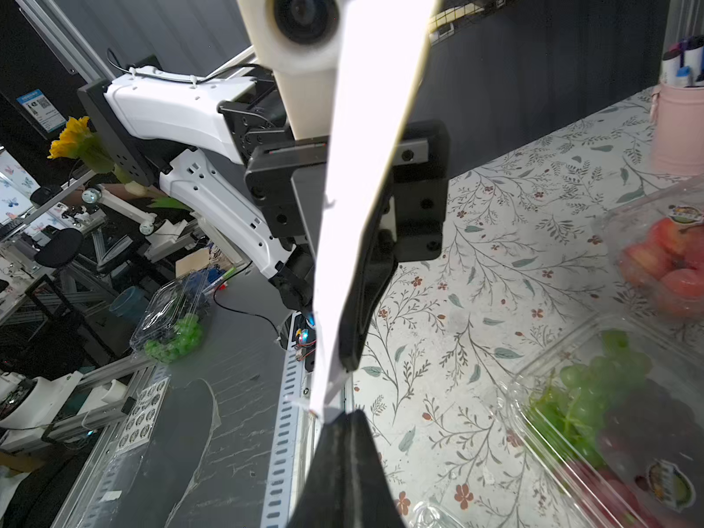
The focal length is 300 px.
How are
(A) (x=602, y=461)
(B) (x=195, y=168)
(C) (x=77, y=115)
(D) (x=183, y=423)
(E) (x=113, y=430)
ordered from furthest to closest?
1. (C) (x=77, y=115)
2. (E) (x=113, y=430)
3. (D) (x=183, y=423)
4. (B) (x=195, y=168)
5. (A) (x=602, y=461)

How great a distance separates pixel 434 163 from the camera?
0.140 m

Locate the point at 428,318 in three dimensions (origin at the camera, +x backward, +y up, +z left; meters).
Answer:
(-0.446, -0.076, -0.114)

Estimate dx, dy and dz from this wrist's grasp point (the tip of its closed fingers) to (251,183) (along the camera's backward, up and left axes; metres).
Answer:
(-0.046, 0.085, 0.048)

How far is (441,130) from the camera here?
134 mm

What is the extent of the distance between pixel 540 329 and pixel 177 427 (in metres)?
0.601

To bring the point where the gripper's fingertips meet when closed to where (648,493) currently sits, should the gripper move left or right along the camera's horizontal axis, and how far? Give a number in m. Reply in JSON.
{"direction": "right", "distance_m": 0.179}

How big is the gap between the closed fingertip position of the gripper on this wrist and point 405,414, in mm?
308

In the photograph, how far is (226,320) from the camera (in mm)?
690

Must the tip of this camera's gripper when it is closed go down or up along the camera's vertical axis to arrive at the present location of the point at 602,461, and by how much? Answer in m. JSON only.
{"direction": "down", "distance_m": 0.095}

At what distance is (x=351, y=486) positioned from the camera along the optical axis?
2.61 inches

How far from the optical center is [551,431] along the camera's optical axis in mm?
269

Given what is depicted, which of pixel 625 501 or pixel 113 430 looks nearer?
pixel 625 501

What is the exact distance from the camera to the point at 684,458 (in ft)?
0.628

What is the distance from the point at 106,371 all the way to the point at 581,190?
108.9cm

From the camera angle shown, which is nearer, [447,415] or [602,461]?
[602,461]

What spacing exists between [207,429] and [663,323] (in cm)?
62.8

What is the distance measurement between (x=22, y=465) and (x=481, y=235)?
3.661ft

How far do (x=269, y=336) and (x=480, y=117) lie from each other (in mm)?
620

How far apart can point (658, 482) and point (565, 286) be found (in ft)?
0.782

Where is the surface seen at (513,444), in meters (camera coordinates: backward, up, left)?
(-0.301, -0.169, -0.162)

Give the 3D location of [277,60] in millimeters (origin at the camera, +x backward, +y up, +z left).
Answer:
(-97, 63, 25)

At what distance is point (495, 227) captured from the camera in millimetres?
502

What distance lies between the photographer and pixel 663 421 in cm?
22.7

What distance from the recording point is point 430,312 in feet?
1.478

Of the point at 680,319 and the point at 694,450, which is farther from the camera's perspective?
the point at 680,319

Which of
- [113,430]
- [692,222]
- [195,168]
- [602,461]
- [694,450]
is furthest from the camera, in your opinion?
[113,430]
